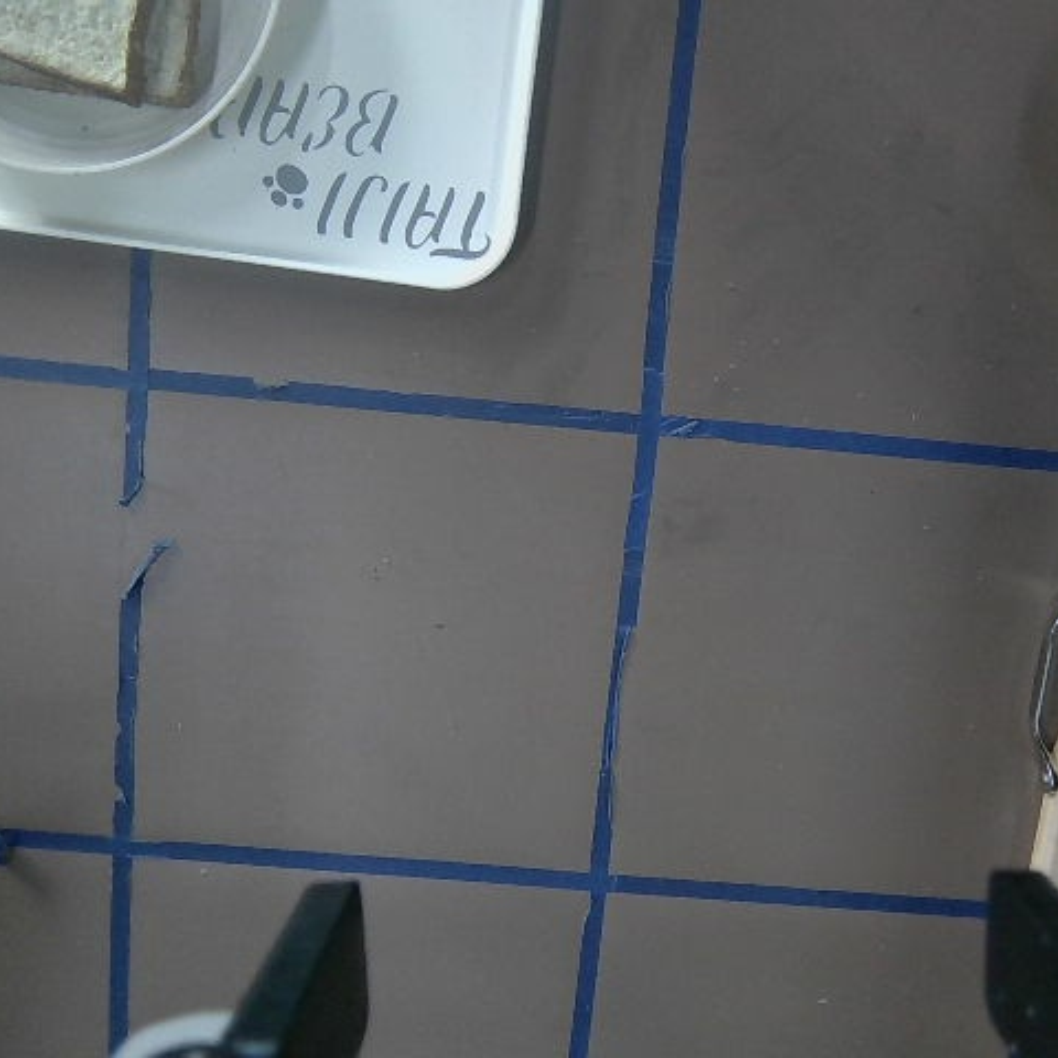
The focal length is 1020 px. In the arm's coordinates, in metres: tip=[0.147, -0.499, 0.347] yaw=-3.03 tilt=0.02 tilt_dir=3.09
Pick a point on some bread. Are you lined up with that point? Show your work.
Bread: pixel (87, 42)
Spot straight below the gripper: (604, 579)
Gap right in the image ≈ -0.216 m
Gap up in the image ≈ 0.240 m
Image right, in the arm's axes = (cos(yaw), sin(yaw)) = (cos(-3.03), sin(-3.03)) = (-0.994, -0.111)
Image up, in the arm's axes = (-sin(yaw), cos(yaw)) = (0.111, -0.994)
Move = gap right × image right + gap up × image up = -0.216 × (-0.994, -0.111) + 0.240 × (0.111, -0.994) = (0.241, -0.215) m
Goal = tip + move = (0.147, -0.499) + (0.241, -0.215) = (0.388, -0.714) m
Distance to move = √(0.241² + (-0.215)²) = 0.323 m
Lined up (within 0.02 m)? 0.323 ≥ 0.02, so no
